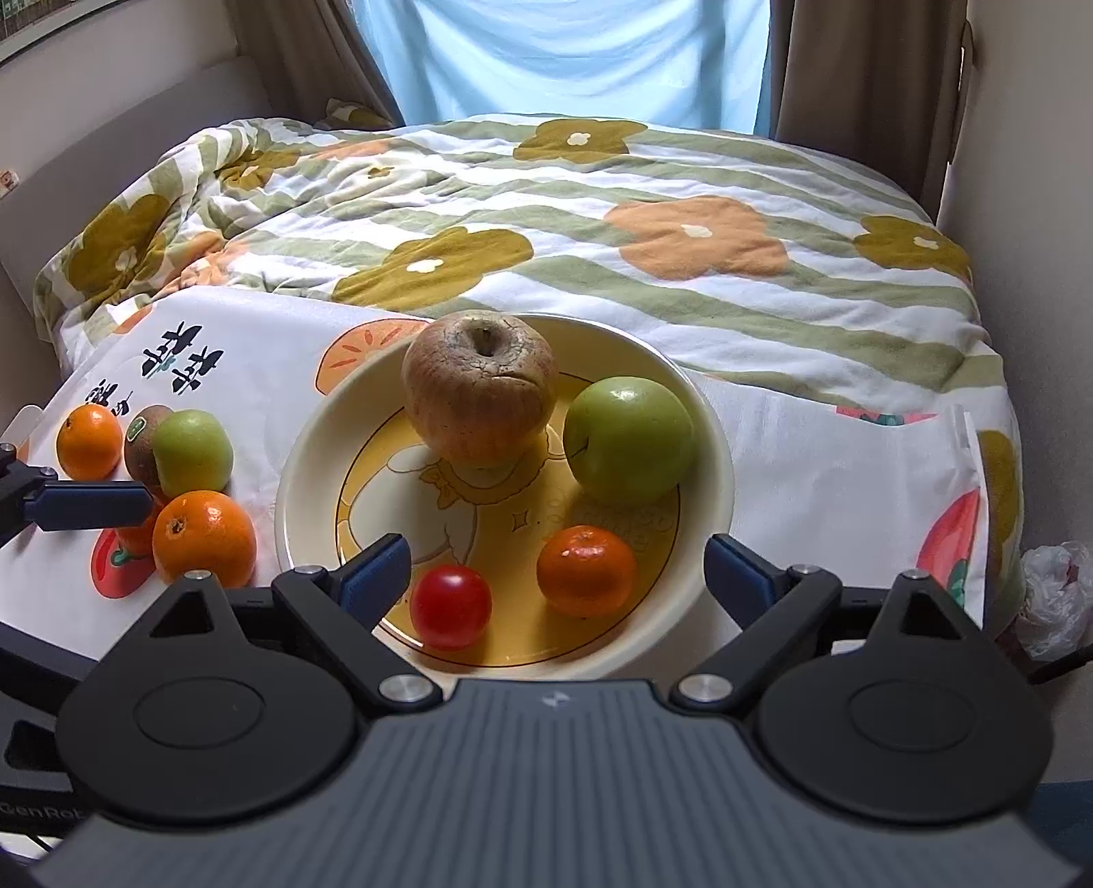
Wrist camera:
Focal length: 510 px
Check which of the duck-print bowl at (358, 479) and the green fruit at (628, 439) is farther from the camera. The duck-print bowl.
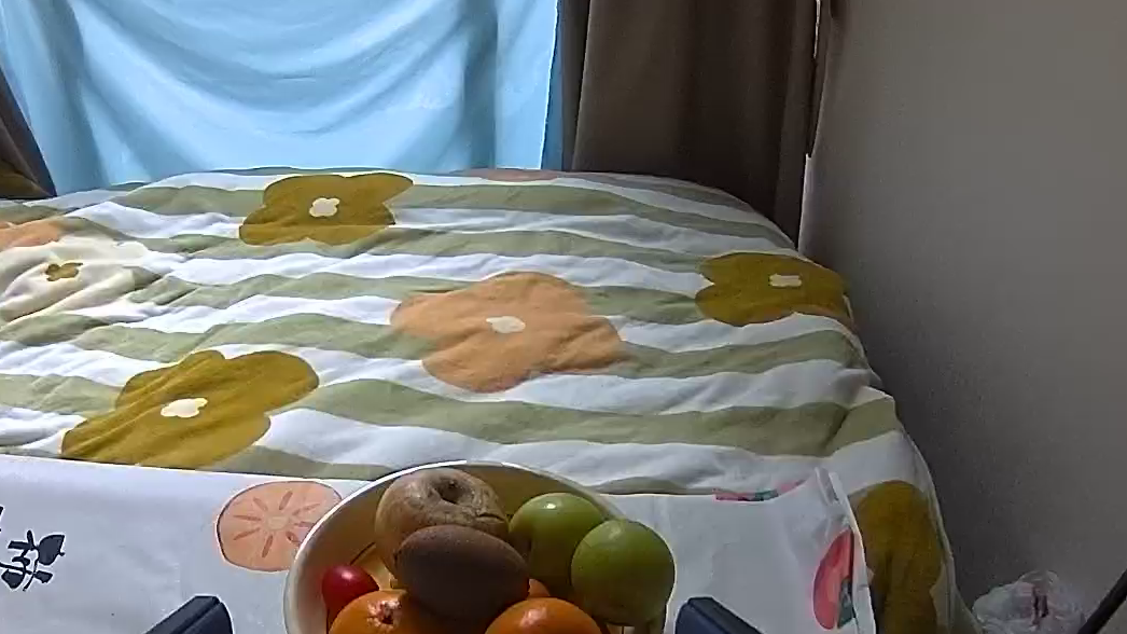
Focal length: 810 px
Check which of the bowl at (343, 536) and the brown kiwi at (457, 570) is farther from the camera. The bowl.
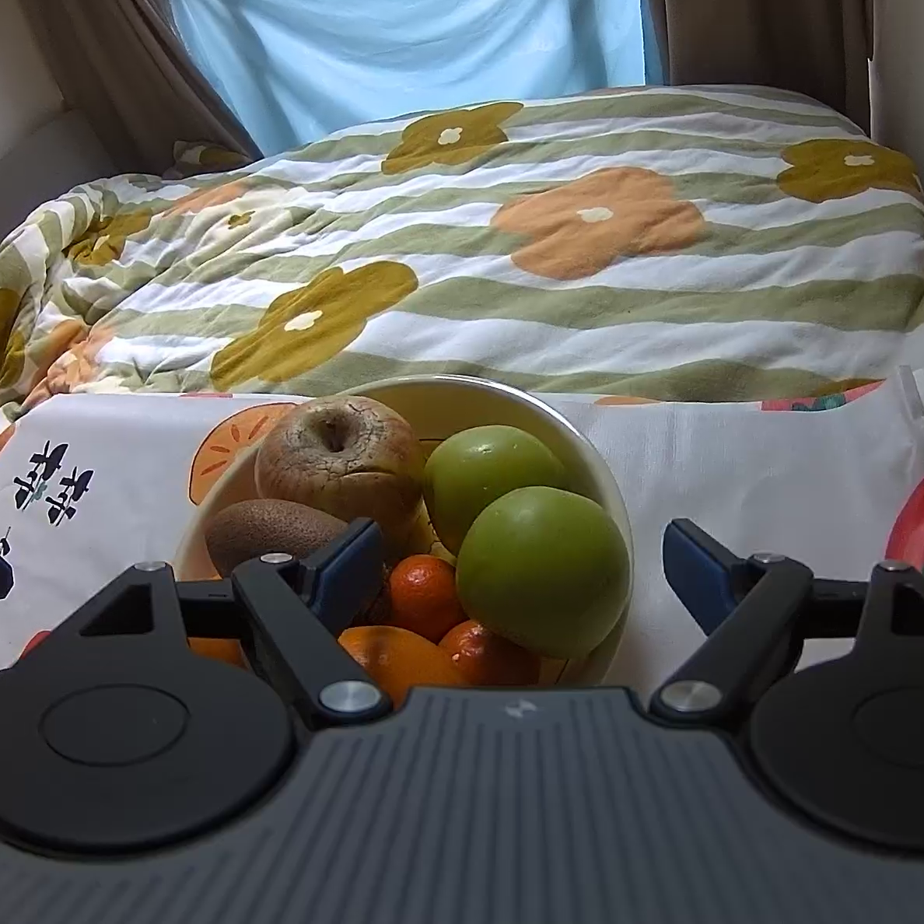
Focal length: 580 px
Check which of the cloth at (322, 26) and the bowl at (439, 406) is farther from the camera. The cloth.
